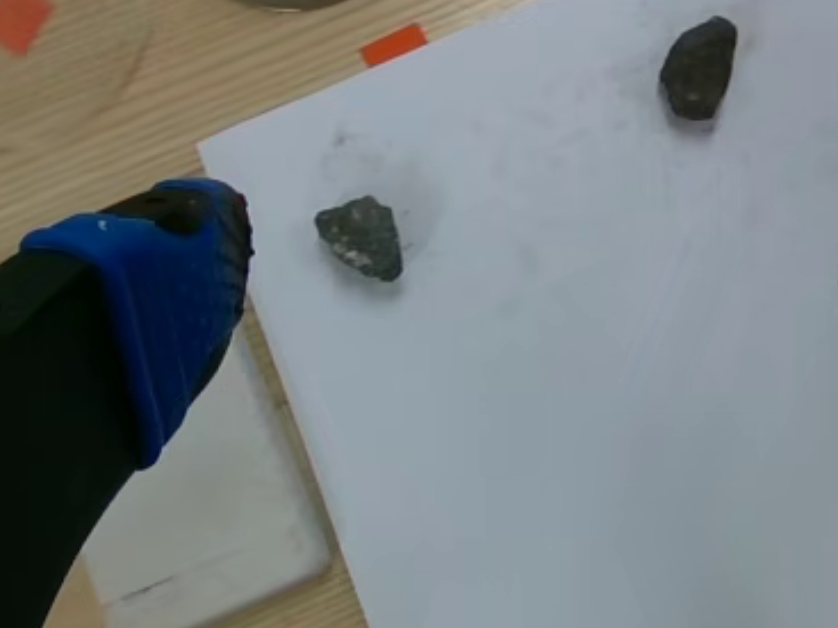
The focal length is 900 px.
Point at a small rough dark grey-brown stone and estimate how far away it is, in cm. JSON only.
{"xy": [360, 233], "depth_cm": 24.7}
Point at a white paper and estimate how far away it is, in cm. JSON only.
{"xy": [634, 503], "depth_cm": 24.5}
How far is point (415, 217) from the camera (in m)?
0.26
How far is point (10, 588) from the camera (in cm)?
7.8
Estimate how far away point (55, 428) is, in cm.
8.3
